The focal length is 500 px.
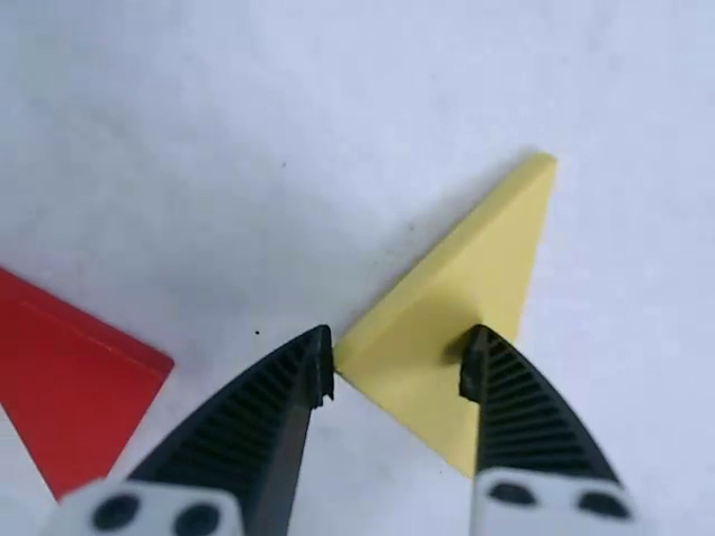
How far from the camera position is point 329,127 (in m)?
0.115

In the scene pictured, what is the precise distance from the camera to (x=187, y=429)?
91 millimetres

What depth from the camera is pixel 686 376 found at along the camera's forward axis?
0.452ft

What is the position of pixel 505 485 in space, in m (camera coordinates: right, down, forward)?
(0.021, 0.033, 0.077)

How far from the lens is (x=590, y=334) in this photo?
13.3cm

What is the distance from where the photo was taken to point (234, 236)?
0.416 feet

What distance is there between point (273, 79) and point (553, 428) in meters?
0.091

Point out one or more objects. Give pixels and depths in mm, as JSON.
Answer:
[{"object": "yellow triangle", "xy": [469, 290], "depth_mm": 122}]

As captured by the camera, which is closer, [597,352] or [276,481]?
[276,481]

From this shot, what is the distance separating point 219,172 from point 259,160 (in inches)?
0.41

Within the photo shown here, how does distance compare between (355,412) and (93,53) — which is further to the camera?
(355,412)

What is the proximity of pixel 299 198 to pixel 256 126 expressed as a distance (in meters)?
0.019

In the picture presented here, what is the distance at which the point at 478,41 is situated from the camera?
0.107m

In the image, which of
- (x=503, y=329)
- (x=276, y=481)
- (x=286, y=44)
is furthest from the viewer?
(x=503, y=329)

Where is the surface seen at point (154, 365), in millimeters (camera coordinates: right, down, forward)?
(-57, 26, 134)

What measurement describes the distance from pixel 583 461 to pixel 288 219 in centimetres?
8.2

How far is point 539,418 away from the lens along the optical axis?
93 mm

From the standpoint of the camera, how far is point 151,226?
0.126 meters
